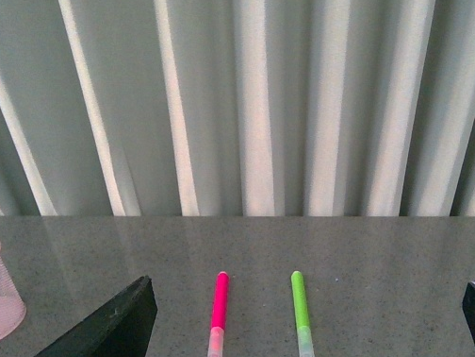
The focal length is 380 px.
If this photo were turned upside down, would the lime green marker at x=303, y=322 show up to the right or left of the pink pen at x=219, y=311? Answer in JSON. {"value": "left"}
Suppose someone nudged the pink pen at x=219, y=311 farther from the gripper. In the camera's view, would it shift right or left? Answer in JSON. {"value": "left"}
